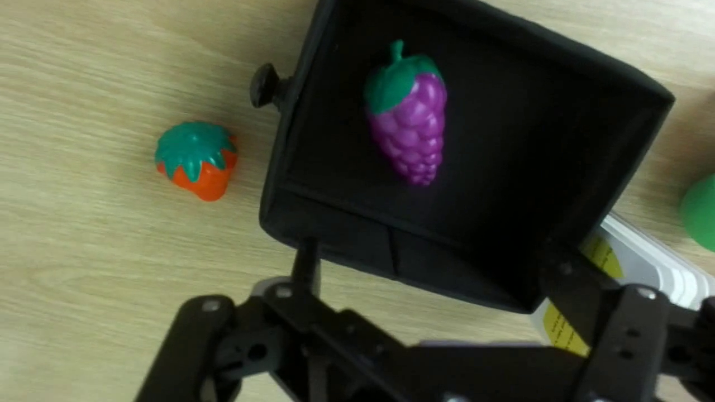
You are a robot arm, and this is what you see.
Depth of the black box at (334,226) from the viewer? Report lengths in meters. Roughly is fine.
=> Estimated at 0.23 m.
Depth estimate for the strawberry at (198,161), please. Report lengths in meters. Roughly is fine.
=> Estimated at 0.22 m.
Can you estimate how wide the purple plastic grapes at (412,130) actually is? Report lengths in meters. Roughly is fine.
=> My estimate is 0.04 m.
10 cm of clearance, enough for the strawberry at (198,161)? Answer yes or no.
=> Yes.
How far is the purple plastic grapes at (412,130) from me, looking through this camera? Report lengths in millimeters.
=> The camera is 203 mm from the purple plastic grapes at (412,130).
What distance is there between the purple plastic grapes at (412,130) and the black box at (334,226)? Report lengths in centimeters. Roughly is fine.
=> Roughly 7 cm.
